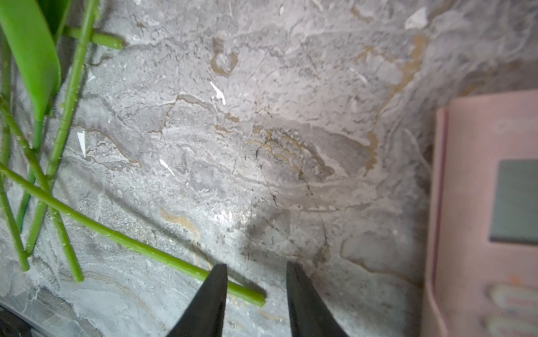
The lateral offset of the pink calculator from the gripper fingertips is 7 centimeters right.
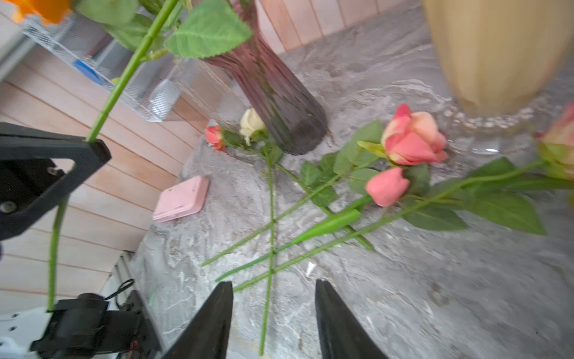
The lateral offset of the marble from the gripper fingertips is 17 centimeters right.
